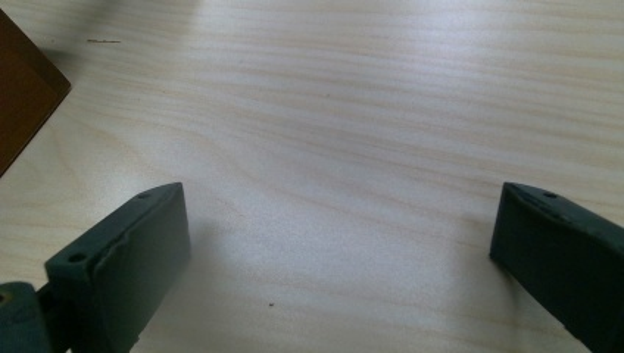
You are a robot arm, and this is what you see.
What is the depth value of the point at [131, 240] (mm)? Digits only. 61
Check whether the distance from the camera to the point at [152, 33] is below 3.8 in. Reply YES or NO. NO
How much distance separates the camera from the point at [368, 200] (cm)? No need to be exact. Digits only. 11
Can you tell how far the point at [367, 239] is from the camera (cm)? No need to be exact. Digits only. 10
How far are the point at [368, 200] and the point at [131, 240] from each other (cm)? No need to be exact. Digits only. 7
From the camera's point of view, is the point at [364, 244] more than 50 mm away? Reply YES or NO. YES
